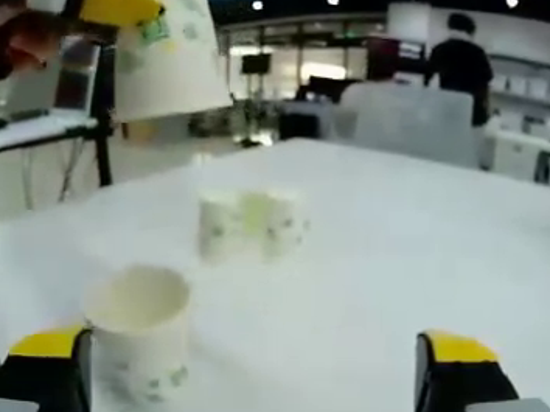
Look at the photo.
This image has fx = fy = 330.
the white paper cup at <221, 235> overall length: 8.4 cm
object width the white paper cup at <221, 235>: 5.5 cm
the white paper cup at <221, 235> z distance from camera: 39.0 cm
